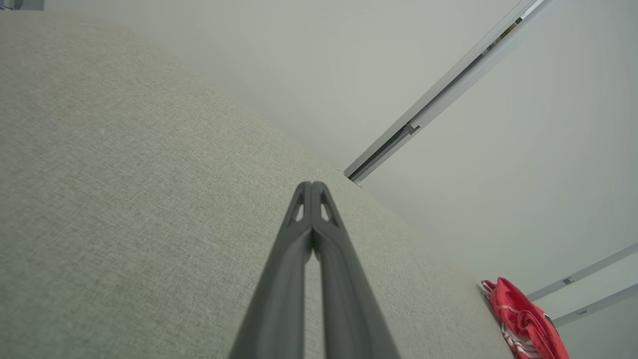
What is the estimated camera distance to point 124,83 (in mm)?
260

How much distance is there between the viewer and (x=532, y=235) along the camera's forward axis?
0.90 meters

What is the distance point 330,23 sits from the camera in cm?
59.7

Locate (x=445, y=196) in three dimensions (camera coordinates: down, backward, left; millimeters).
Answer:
(81, -844, -449)

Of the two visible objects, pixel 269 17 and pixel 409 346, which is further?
pixel 269 17

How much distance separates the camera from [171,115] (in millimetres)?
268

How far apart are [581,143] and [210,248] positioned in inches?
41.68

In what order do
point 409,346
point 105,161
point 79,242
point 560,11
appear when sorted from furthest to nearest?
point 560,11, point 409,346, point 105,161, point 79,242

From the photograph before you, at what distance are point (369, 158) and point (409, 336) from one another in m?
0.57

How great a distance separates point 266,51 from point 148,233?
0.59m

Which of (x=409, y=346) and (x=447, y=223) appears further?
(x=447, y=223)

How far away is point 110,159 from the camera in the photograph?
19.0 centimetres

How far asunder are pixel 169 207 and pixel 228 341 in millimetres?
110

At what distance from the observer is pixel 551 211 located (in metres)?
0.84

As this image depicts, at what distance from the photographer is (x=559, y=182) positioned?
2.576 feet

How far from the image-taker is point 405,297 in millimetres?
313

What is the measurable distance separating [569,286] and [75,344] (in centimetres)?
161.5

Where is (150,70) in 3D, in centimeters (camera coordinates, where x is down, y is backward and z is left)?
(-13.5, -31.0, 21.8)

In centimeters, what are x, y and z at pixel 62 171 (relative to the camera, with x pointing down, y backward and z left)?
(-0.1, -16.2, 17.8)

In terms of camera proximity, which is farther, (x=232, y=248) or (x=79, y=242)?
(x=232, y=248)

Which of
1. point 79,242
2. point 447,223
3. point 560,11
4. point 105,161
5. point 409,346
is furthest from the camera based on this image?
point 447,223

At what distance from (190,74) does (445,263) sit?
58.7 centimetres

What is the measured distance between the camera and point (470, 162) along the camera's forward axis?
77.3 centimetres
